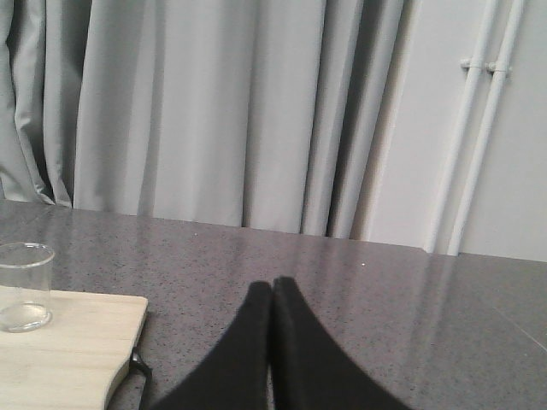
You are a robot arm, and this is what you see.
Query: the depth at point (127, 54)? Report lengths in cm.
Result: Approximately 70.6 centimeters.
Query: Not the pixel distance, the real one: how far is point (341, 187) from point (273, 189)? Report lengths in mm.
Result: Approximately 130 millimeters.
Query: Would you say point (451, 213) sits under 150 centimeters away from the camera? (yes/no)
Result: Yes.
